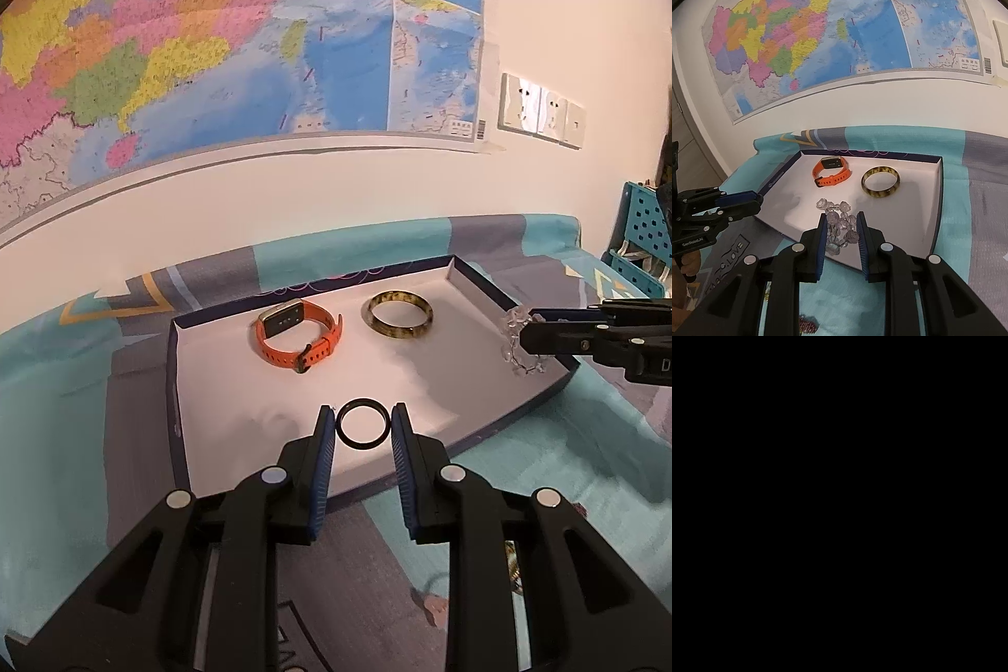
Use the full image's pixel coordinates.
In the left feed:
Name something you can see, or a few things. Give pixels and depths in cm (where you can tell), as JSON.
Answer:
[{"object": "black ring", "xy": [362, 426]}, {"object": "white-lined tray", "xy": [184, 372], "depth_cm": 24.2}, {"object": "orange watch", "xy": [299, 338]}]

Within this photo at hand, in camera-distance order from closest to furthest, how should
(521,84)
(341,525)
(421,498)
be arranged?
(421,498) < (341,525) < (521,84)

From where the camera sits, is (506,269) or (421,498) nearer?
(421,498)

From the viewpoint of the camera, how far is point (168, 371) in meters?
0.207

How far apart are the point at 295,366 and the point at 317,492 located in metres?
0.164

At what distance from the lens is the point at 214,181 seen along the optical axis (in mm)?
269

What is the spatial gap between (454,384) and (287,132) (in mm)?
280

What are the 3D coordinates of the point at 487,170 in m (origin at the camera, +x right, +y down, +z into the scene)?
(0.210, -0.236, 0.369)

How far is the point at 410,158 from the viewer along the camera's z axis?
1.070 ft

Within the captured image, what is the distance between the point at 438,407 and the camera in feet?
0.715

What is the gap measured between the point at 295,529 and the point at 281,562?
11.1 centimetres

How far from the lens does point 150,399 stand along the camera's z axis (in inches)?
8.70

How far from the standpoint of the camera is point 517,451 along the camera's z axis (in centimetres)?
18.6

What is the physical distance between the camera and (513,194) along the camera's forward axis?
409 millimetres

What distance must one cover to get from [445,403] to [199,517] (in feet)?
0.629

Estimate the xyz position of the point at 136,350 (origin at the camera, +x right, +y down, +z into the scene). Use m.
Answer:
(-0.192, 0.014, 0.261)

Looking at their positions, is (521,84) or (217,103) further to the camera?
(521,84)

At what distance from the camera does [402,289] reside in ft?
1.057
